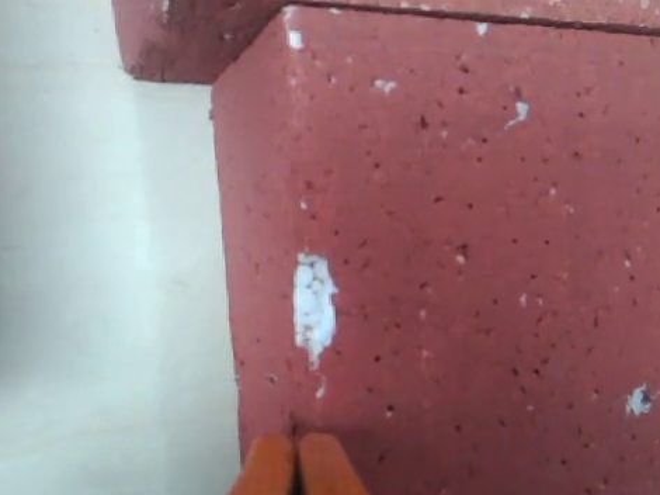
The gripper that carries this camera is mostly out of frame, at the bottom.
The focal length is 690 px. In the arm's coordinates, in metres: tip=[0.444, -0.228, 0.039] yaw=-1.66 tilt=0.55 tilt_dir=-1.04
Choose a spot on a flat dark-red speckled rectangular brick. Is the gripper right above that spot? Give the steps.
Flat dark-red speckled rectangular brick: pixel (473, 281)
Spot straight below the gripper: (210, 436)
Offset right in the image ~ 0.032 m
Offset up in the image ~ 0.036 m
Image right, in the arm's axes = (cos(yaw), sin(yaw)) = (cos(-1.66), sin(-1.66)) = (-0.089, -0.996)
Image up, in the arm's axes = (-sin(yaw), cos(yaw)) = (0.996, -0.089)
Move = offset right * image right + offset up * image up = 0.032 * (-0.089, -0.996) + 0.036 * (0.996, -0.089) = (0.033, -0.035) m
New position = tip + move = (0.444, -0.228) + (0.033, -0.035) = (0.477, -0.263) m
Length of the move = sqrt(0.033**2 + (-0.035)**2) = 0.048 m
Lined up (within 0.02 m)? 0.048 >= 0.02, so no
